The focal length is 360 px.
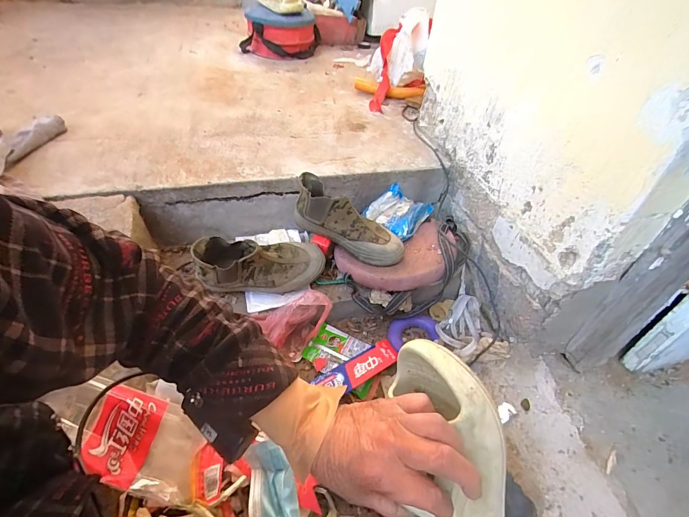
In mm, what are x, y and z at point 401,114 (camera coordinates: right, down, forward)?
(162, -408, 1020)

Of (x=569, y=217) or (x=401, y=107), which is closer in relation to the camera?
(x=569, y=217)

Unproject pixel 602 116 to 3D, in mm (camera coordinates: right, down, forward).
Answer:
(332, -182, 463)

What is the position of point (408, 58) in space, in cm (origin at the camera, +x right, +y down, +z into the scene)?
(18.3, -57.5, 103.6)

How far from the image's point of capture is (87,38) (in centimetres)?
127.9

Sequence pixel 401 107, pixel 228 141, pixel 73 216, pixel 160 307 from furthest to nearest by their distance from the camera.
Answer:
pixel 401 107
pixel 228 141
pixel 160 307
pixel 73 216

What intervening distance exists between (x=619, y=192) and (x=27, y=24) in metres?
1.847

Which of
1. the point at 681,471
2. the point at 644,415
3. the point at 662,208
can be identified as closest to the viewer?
the point at 662,208

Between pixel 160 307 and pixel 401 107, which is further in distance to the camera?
pixel 401 107

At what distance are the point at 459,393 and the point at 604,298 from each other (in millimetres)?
420

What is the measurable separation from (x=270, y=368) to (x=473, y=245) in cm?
60.1

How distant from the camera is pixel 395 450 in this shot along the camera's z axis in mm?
254

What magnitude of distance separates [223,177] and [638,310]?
0.735 meters

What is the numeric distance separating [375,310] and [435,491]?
18.62 inches

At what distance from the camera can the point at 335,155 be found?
0.826 m

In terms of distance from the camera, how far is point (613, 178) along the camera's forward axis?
1.512 feet

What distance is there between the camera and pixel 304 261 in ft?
2.282

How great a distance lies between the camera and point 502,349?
66.5 cm

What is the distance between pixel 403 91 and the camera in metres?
1.084

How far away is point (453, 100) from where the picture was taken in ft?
2.529

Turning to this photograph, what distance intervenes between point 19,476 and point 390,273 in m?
0.539

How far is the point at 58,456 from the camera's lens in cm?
30.2

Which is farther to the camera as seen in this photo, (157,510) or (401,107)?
(401,107)
